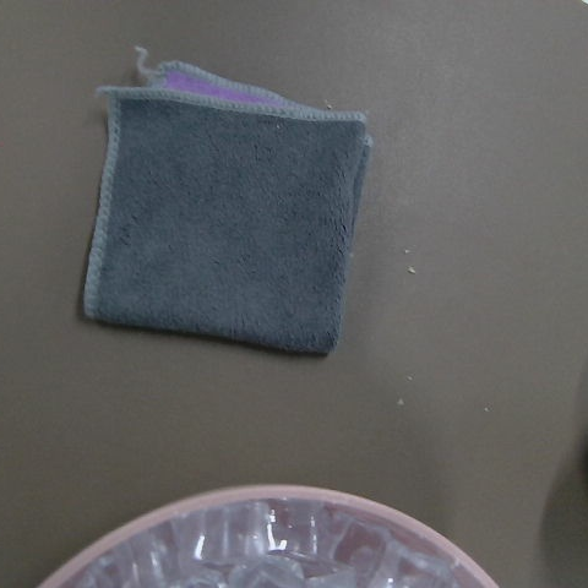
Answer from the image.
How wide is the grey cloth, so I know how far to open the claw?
124 mm.

